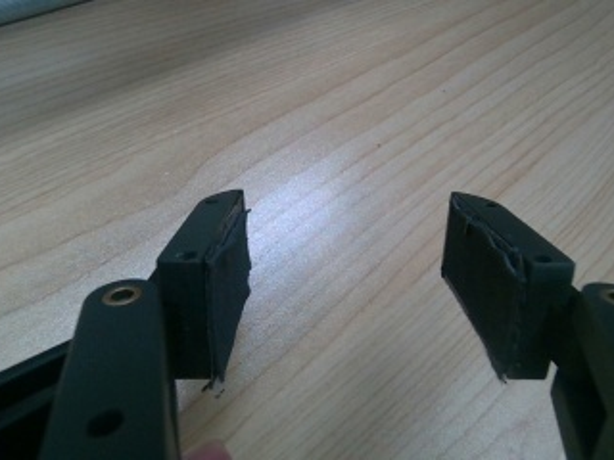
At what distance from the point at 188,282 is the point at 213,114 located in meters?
0.090

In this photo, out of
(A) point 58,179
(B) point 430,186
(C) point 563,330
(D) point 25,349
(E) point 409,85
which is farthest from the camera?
(E) point 409,85

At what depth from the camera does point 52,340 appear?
109 mm

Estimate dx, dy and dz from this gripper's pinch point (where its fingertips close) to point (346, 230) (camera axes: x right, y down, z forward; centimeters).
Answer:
(0.5, 0.5, 3.3)

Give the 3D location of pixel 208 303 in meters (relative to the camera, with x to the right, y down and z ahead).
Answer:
(-0.018, 0.013, 0.077)

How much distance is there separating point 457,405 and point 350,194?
76mm

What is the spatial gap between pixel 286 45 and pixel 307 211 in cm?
7.6

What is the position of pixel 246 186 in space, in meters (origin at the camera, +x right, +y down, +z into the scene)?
(-0.020, -0.014, 0.140)

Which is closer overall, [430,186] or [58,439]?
[58,439]

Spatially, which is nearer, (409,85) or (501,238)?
(501,238)

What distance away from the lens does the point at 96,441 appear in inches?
1.90

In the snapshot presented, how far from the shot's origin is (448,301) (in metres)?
0.137

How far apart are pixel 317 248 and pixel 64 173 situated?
8.1 centimetres

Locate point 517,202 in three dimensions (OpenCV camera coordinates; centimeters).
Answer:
(8.3, -1.1, 16.2)

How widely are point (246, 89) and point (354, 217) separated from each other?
6.4cm

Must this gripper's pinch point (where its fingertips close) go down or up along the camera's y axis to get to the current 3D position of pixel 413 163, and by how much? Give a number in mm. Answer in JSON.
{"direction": "up", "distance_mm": 21}

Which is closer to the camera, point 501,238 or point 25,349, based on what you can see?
point 501,238

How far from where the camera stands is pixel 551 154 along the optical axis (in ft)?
0.582

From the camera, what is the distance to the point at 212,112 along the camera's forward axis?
0.489 ft

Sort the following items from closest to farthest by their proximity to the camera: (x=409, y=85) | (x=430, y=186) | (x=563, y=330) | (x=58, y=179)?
1. (x=563, y=330)
2. (x=58, y=179)
3. (x=430, y=186)
4. (x=409, y=85)

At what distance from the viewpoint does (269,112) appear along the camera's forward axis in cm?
15.5

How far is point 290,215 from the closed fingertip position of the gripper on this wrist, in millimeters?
34

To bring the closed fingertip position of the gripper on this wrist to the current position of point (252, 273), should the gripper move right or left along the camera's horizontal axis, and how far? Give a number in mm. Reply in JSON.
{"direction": "left", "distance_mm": 25}

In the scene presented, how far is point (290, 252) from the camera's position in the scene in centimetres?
13.3

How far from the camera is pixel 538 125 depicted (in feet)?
0.601

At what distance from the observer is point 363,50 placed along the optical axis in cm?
17.9
